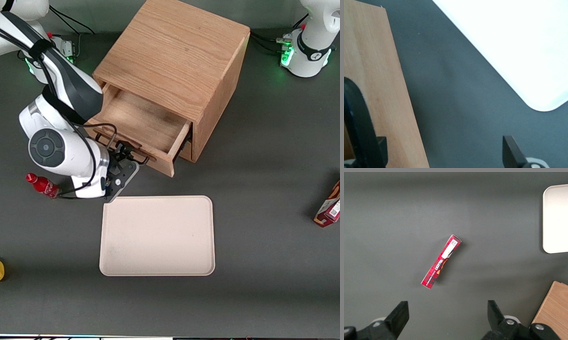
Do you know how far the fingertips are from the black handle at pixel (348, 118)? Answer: Around 3.0 in
